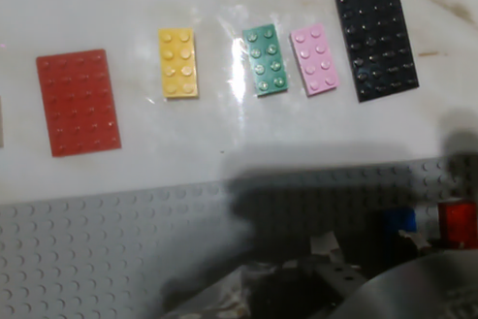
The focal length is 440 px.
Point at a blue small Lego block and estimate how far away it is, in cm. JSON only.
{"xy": [398, 220], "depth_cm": 22.2}
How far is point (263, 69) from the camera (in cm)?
21.3
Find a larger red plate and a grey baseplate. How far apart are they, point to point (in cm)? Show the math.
Larger red plate: at (79, 103), depth ≈ 21.1 cm
Grey baseplate: at (88, 252), depth ≈ 21.6 cm
Offset in the image plane ≈ 7.3 cm
Depth offset = 21.6 - 21.1 = 0.5 cm
Total distance = √(offset in the image plane² + depth offset²) = √(7.3² + 0.5²) = 7.3 cm
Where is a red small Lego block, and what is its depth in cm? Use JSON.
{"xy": [457, 220], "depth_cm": 22.5}
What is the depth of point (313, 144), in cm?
22.6
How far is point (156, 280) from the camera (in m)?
0.220
